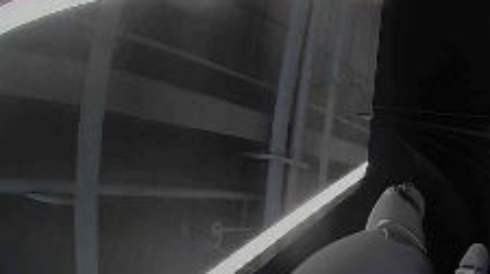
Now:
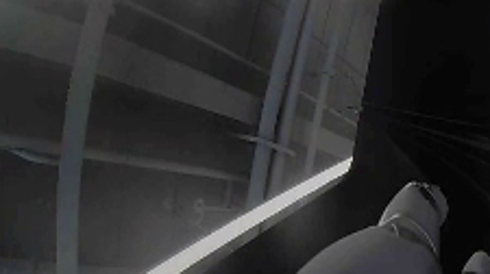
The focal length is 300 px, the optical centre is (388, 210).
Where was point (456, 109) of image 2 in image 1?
[468, 103]
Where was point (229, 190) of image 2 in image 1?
[246, 209]
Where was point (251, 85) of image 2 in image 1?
[259, 103]
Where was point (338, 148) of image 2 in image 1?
[351, 156]
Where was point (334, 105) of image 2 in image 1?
[343, 113]
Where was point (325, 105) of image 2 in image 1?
[334, 114]
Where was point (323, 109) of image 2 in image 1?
[332, 119]
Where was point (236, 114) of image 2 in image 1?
[247, 133]
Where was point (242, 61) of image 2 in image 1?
[249, 81]
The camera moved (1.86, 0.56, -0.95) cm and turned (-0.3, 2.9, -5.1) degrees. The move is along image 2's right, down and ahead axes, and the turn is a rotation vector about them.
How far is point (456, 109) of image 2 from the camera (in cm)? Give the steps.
Same point in image 1: (468, 103)
Lens distortion: too large to triangulate
Depth by eye ≈ 129.5 cm
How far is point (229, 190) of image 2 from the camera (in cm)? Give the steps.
Same point in image 1: (246, 209)
Lens distortion: too large to triangulate
Depth by eye ≈ 242.2 cm
